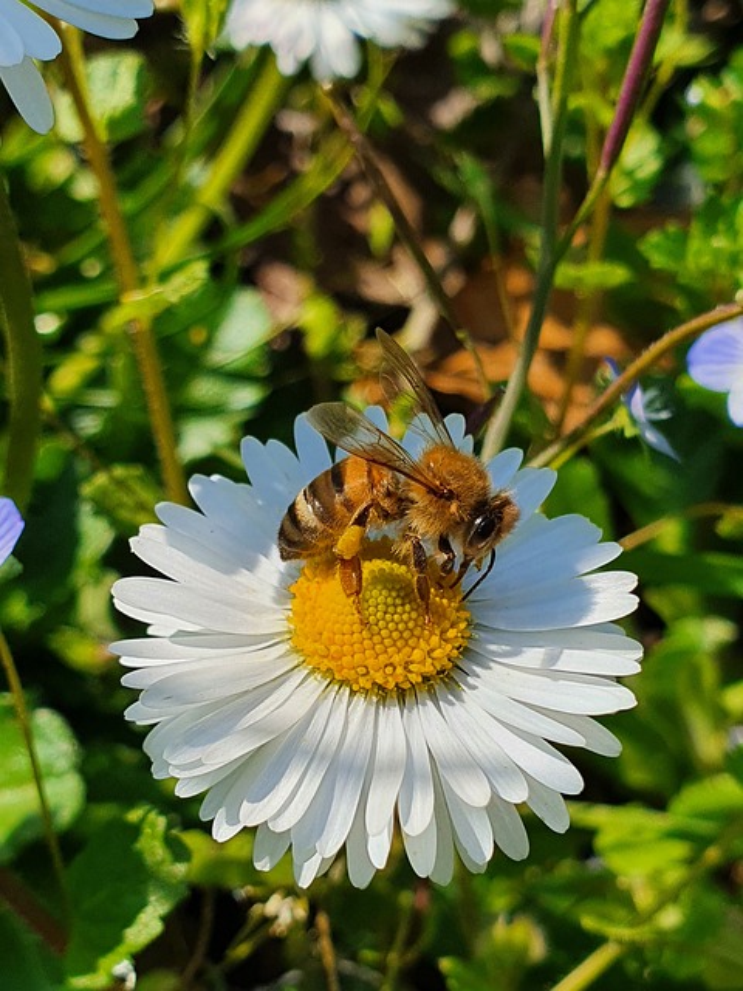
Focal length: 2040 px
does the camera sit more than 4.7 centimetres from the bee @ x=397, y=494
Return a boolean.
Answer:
true
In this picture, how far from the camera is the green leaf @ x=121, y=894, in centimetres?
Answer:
around 11.9 centimetres
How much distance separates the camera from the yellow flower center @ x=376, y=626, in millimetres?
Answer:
around 115 millimetres
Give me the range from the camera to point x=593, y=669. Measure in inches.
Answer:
around 4.3 inches
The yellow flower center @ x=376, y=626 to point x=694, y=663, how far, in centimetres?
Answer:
around 4.2 centimetres
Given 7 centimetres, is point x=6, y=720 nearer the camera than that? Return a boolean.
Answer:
false
